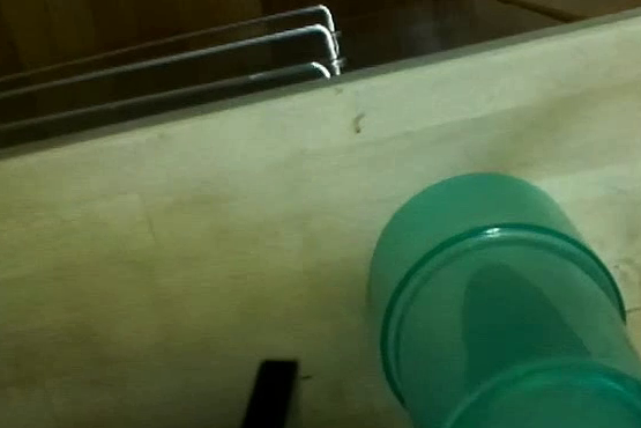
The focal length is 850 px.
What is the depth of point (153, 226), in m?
0.332
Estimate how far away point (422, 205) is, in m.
0.319
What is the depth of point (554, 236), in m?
0.279
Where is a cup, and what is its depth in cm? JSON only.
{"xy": [514, 369], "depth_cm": 22.0}
